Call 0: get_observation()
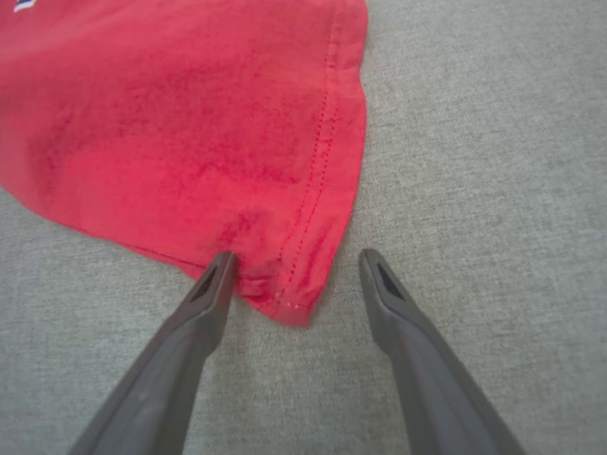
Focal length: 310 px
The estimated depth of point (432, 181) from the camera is 118 mm.
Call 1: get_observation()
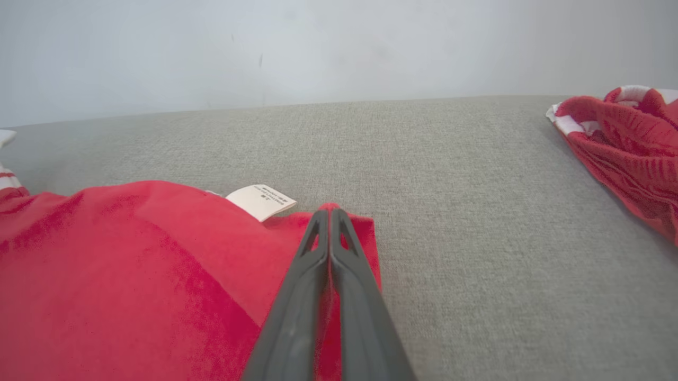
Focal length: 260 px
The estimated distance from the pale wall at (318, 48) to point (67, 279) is 390 mm.
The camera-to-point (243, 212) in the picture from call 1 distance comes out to 151 mm.
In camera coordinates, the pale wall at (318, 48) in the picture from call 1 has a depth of 383 mm.
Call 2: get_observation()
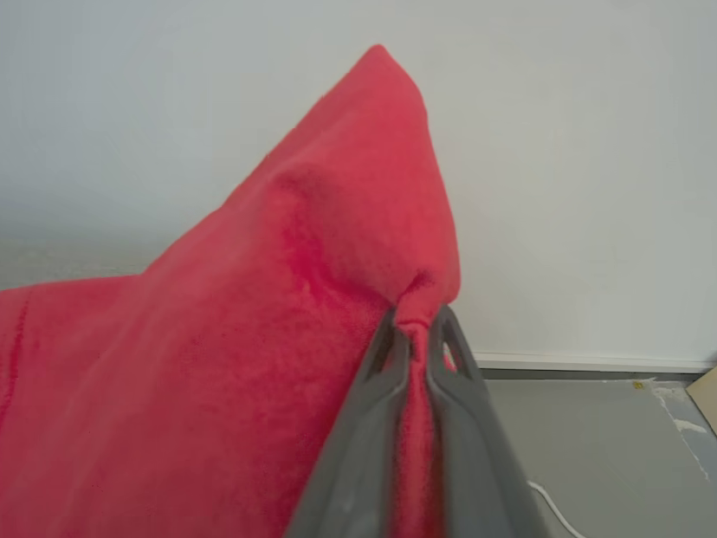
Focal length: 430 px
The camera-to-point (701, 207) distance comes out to 447 mm.
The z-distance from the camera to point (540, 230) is 460 mm.
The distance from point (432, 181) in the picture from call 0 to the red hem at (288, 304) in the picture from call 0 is 71 mm.
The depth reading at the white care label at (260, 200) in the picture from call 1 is 167 mm.
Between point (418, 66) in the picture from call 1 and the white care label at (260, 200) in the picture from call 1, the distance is 351 mm.
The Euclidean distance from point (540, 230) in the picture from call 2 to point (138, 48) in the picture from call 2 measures 393 mm.
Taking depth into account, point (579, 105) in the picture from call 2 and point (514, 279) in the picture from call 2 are 209 mm apart.
